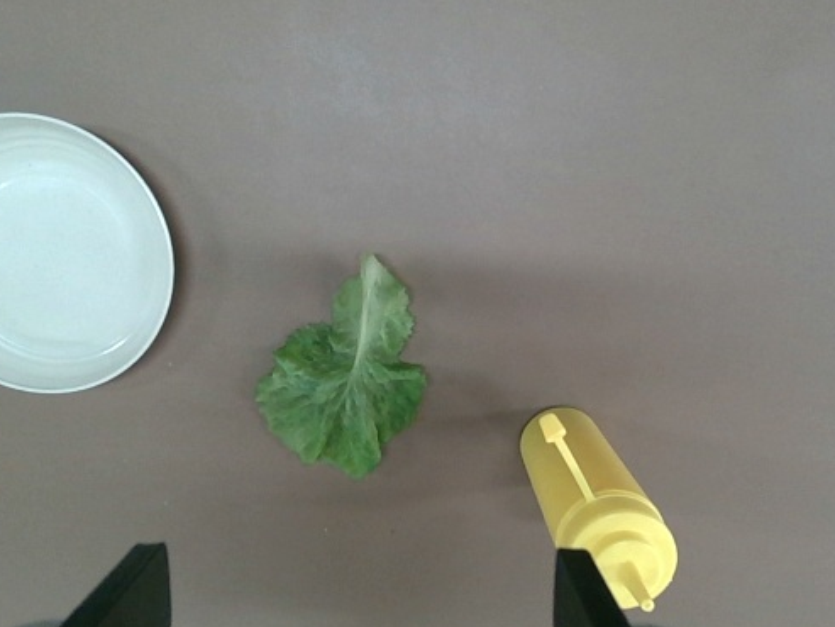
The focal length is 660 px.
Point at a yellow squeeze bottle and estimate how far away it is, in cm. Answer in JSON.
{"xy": [598, 512], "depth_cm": 35.9}
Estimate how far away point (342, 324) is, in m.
0.484
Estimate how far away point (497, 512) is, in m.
0.529
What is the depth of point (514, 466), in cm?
52.0
